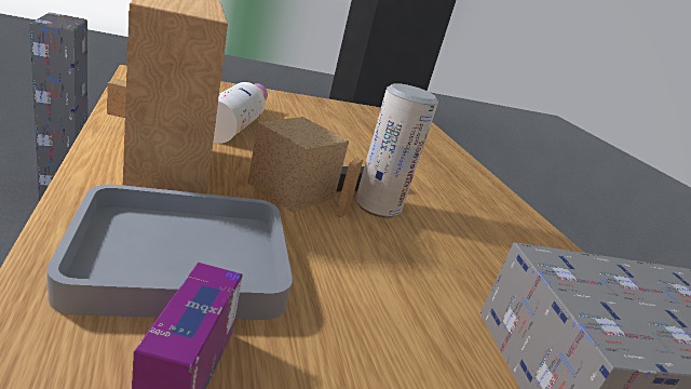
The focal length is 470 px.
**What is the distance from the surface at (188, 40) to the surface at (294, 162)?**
14 cm

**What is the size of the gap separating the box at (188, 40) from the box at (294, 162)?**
4 cm

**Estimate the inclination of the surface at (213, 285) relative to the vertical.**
90 degrees

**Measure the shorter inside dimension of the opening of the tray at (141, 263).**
12 cm

